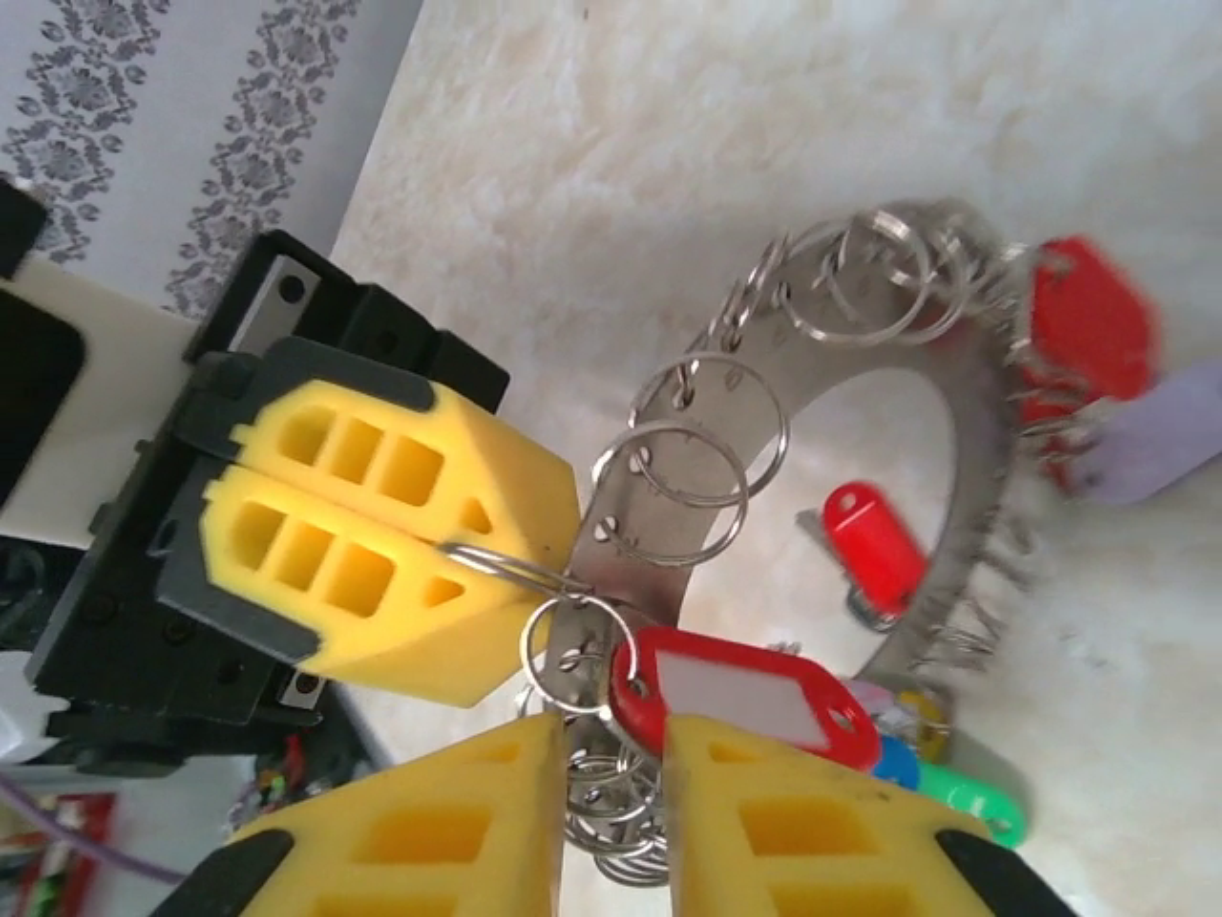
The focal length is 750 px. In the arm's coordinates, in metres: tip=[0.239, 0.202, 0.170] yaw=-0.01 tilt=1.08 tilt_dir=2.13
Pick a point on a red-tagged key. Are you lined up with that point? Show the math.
Red-tagged key: pixel (867, 514)
Going straight down, the gripper lands at: (1043, 755)
Offset right in the image ≈ -0.036 m
Offset up in the image ≈ 0.074 m
Image right, in the arm's axes = (cos(yaw), sin(yaw)) = (cos(-0.01), sin(-0.01)) = (1.000, -0.010)
Image up, in the arm's axes = (-sin(yaw), cos(yaw)) = (0.010, 1.000)
Move = offset right × image right + offset up × image up = -0.036 × (1.000, -0.010) + 0.074 × (0.010, 1.000) = (-0.035, 0.074) m
Target = tip + move = (0.239, 0.202) + (-0.035, 0.074) = (0.204, 0.276) m
Distance to move = √((-0.035)² + 0.074²) = 0.082 m
Lined up (within 0.02 m)? 0.082 ≥ 0.02, so no
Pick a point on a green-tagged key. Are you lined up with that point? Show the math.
Green-tagged key: pixel (974, 791)
Going straight down, the gripper lands at: (1043, 755)
Offset right in the image ≈ -0.013 m
Offset up in the image ≈ -0.009 m
Image right, in the arm's axes = (cos(yaw), sin(yaw)) = (cos(-0.01), sin(-0.01)) = (1.000, -0.010)
Image up, in the arm's axes = (-sin(yaw), cos(yaw)) = (0.010, 1.000)
Move = offset right × image right + offset up × image up = -0.013 × (1.000, -0.010) + (-0.009) × (0.010, 1.000) = (-0.013, -0.009) m
Target = tip + move = (0.239, 0.202) + (-0.013, -0.009) = (0.226, 0.193) m
Distance to move = √((-0.013)² + (-0.009)²) = 0.016 m
Lined up (within 0.02 m)? 0.016 < 0.02, so yes
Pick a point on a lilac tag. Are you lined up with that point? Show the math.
Lilac tag: pixel (1165, 434)
Going straight down, the gripper lands at: (1043, 755)
Offset right in the image ≈ 0.047 m
Offset up in the image ≈ 0.075 m
Image right, in the arm's axes = (cos(yaw), sin(yaw)) = (cos(-0.01), sin(-0.01)) = (1.000, -0.010)
Image up, in the arm's axes = (-sin(yaw), cos(yaw)) = (0.010, 1.000)
Move = offset right × image right + offset up × image up = 0.047 × (1.000, -0.010) + 0.075 × (0.010, 1.000) = (0.048, 0.075) m
Target = tip + move = (0.239, 0.202) + (0.048, 0.075) = (0.287, 0.277) m
Distance to move = √(0.048² + 0.075²) = 0.089 m
Lined up (within 0.02 m)? 0.089 ≥ 0.02, so no
